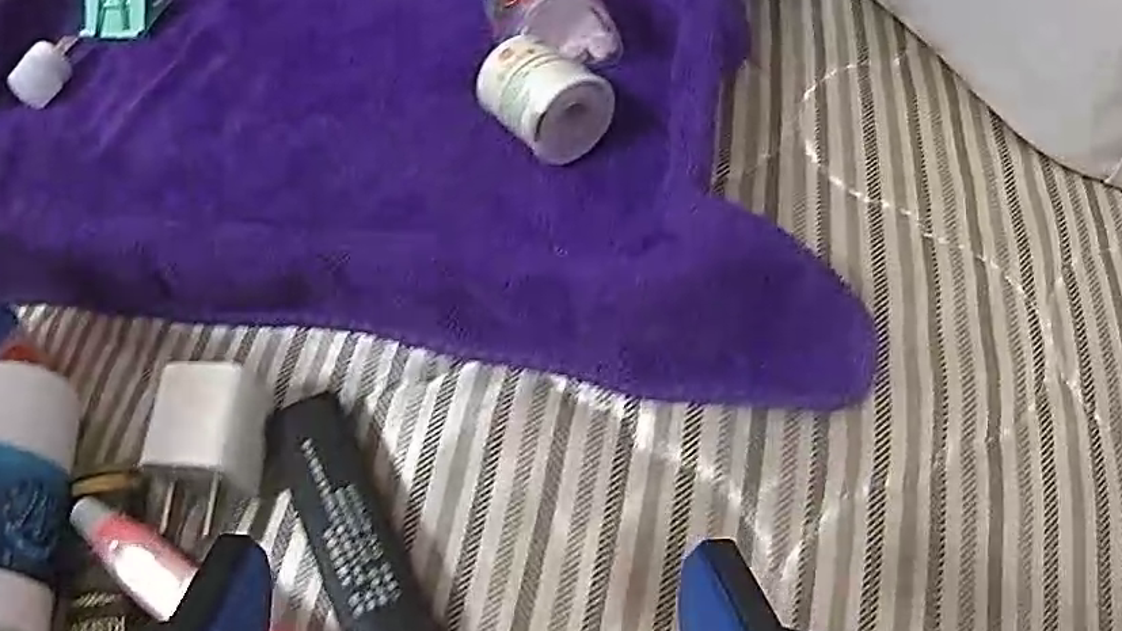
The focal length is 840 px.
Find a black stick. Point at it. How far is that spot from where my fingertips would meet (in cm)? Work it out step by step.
Where the fingertips would meet: at (483, 571), depth ≈ 12.9 cm
Black stick: at (357, 544), depth ≈ 18.8 cm
Ahead = object depth − fingertip depth = 18.8 − 12.9 = 5.9 cm
Right of the fingertips ≈ -2.9 cm
Down from the fingertips ≈ 1.0 cm
Total distance = √(ahead² + right² + down²) = √(5.9² + (-2.9)² + 1.0²) = 6.6 cm
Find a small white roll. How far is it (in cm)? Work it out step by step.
Position in the image: (546, 87)
Edges: (483, 63), (602, 137)
Size in the image = √((602 − 483)² + (137 − 63)²) = 140 px
True size ≈ 4.1 cm
Distance from the camera = focal length × true size ÷ size in the image = 840 × 4.1 ÷ 140 = 24.6 cm
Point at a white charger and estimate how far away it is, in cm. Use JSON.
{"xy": [202, 426], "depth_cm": 19.7}
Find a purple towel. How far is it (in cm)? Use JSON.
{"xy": [324, 178], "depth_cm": 26.1}
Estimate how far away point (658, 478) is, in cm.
19.4
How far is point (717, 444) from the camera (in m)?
0.196
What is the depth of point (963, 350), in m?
0.196
